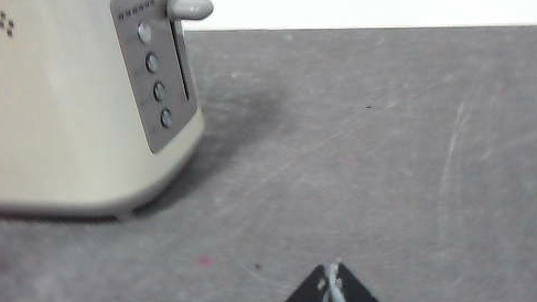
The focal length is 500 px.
(1) If this image were shown on a transparent display and viewed from its front, is the grey lever to the left or right of the toaster?
Solution: Right.
(2) If this photo were rotated 90 degrees clockwise, would the grey lever be below or above the toaster?
Solution: Below.
